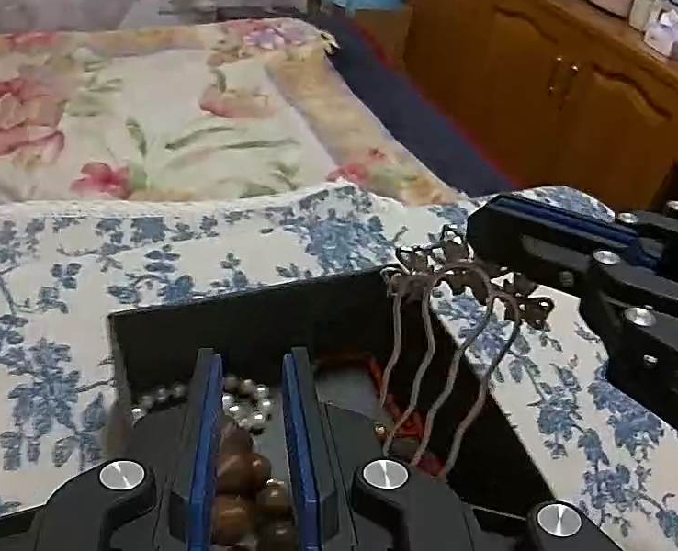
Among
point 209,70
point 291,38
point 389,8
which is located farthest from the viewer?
point 389,8

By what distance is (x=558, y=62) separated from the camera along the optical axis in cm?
138.6

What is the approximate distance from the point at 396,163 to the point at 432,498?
36.09 inches

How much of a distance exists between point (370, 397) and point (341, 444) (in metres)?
0.171

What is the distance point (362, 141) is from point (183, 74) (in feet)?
1.303

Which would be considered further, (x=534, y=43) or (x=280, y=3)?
(x=280, y=3)

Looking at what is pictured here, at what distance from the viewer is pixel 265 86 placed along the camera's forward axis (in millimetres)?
1083

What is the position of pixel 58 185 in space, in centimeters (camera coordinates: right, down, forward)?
(-40.2, -12.6, 73.6)

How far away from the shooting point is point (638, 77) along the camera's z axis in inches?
47.10

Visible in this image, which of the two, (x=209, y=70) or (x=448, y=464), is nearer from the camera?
(x=448, y=464)

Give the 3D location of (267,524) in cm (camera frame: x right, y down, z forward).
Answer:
(-1.5, 5.8, 12.1)

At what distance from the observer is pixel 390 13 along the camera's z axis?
172.6 centimetres

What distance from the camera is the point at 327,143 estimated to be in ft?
3.181

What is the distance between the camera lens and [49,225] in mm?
646

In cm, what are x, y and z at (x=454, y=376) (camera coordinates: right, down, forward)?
(4.7, 4.1, 22.4)

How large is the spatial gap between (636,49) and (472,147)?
23.01 inches

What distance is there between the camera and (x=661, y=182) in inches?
47.92

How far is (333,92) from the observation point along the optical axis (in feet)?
3.684

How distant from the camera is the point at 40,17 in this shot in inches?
63.11

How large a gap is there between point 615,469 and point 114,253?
296mm

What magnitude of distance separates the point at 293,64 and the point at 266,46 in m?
0.101

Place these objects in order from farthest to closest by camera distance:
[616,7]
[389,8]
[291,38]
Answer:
[389,8] → [616,7] → [291,38]

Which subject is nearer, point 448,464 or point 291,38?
point 448,464
